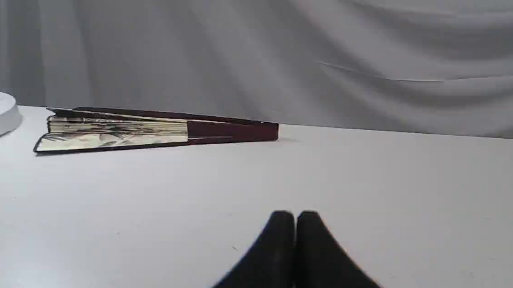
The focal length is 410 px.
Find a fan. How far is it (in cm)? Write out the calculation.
Position in the image: (149, 130)
Edge pixels: (47, 132), (270, 122)
Size in the image = sqrt((270 - 47)**2 + (132 - 122)**2) = 223 px
Actual size ~ 32.4 cm
Distance from the camera = focal length * actual size / size in the image = 410 * 32.4 / 223 = 59.6 cm
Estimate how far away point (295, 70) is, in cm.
123.9
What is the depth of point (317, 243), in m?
0.093
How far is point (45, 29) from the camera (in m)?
1.270
